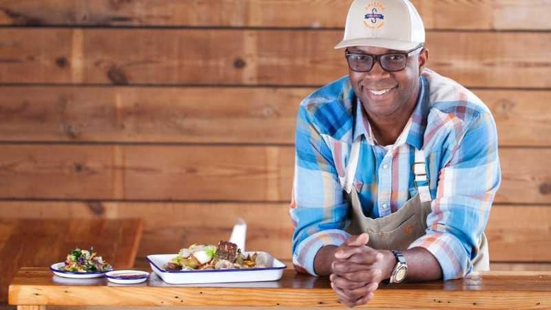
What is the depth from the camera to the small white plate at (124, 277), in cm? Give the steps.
Edges: (104, 277), (149, 277)
Real size parallel to the image plane ≈ 9.5 cm
Apparent size = 149 - 104 = 45 px
Focal length ≈ 1360 px
Depth = focal length * real size / apparent size = 1360 * 9.5 / 45 = 287.1 cm
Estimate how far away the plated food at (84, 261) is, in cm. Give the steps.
Edges: (62, 268), (111, 266)
Real size parallel to the image plane ≈ 10.8 cm
Apparent size = sqrt((111 - 62)^2 + (268 - 266)^2) = 49 px
Depth = focal length * real size / apparent size = 1360 * 10.8 / 49 = 299.8 cm
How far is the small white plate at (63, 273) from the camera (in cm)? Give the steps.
Edges: (49, 268), (104, 275)
Real size parallel to the image plane ≈ 11.7 cm
Apparent size = sqrt((104 - 49)^2 + (275 - 268)^2) = 55 px
Depth = focal length * real size / apparent size = 1360 * 11.7 / 55 = 289.3 cm
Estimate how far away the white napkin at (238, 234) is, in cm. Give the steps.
Edges: (241, 218), (238, 248)
Real size parallel to the image plane ≈ 9.6 cm
Apparent size = sqrt((241 - 238)^2 + (248 - 218)^2) = 30 px
Depth = focal length * real size / apparent size = 1360 * 9.6 / 30 = 435.2 cm
